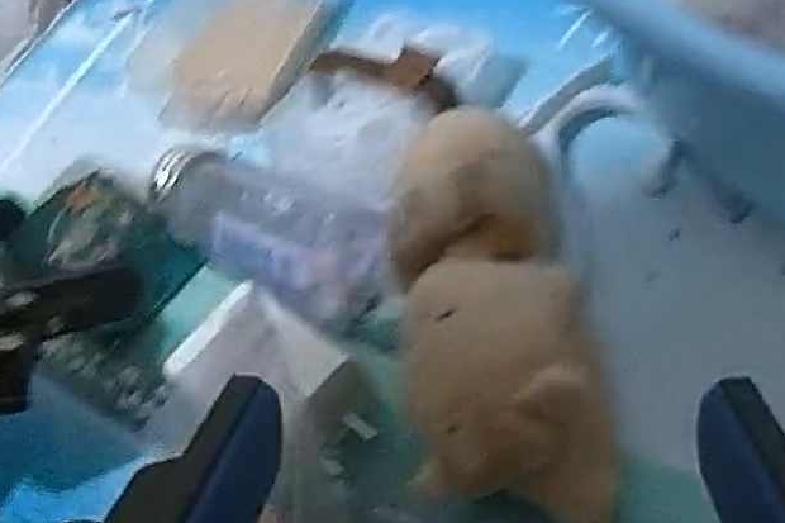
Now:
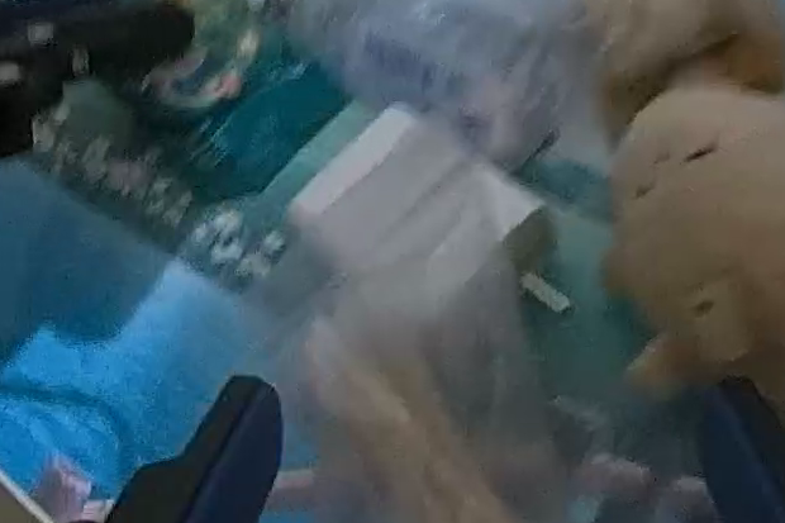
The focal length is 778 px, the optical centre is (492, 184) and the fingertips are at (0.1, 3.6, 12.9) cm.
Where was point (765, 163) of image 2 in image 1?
[499, 318]
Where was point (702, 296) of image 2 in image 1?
[450, 423]
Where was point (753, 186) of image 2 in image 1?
[488, 336]
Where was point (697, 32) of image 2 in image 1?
[456, 215]
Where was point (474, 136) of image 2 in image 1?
[301, 304]
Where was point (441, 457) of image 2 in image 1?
out of view
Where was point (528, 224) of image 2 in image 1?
[339, 373]
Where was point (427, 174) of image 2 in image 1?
[249, 337]
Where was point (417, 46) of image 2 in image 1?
[261, 232]
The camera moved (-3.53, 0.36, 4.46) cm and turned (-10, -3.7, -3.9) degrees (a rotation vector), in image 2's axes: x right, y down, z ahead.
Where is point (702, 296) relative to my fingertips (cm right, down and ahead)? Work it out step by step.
Match in image 1: (450, 423)
Lens distortion: small
Without the rotation = (450, 423) rotated by (10, 3.7, 3.9) degrees = (490, 279)
Shift in x = 490 - 702 = -212 px
Pixels from centre = 490 - 492 = -2 px
Depth = (focal length × move right - pixels from centre × move ahead) / shift = (778 × (-3.53) - (-2) × 4.46) / (-212) = (-2746.34 - (-8.92)) / (-212) = -2737.42 / (-212) = 12.9 cm
Right of the camera = (x - centre x) × depth / focal length = (702 - 492) × 12.9 / 778 = 3.5 cm
Down from the camera = (y - centre y) × depth / focal length = (296 - 184) × 12.9 / 778 = 1.9 cm
Offset = (right, down, depth) - fingertips = (3.5, 1.9, 12.9) - (0.1, 3.6, 12.9) = (3.4, -1.7, 0.0) cm
Between the fingers? maybe
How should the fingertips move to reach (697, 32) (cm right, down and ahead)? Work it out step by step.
Match in image 1: (456, 215)
Lens distortion: small
Without the rotation = (456, 215) rotated by (10, 3.7, 3.9) degrees = (509, 78)
Shift in x = 509 - 697 = -188 px
Pixels from centre = 509 - 492 = 17 px
Depth = (focal length × move right - pixels from centre × move ahead) / shift = (778 × (-3.53) - 17 × 4.46) / (-188) = (-2746.34 - 75.82) / (-188) = -2822.16 / (-188) = 15.0 cm
Right of the camera ≈ 4.1 cm
Down from the camera ≈ -3.1 cm
Offset = (right, down, depth) - fingertips = (4.1, -3.1, 15.0) - (0.1, 3.6, 12.9) = (4.0, -6.7, 2.1) cm
Between the fingers? no
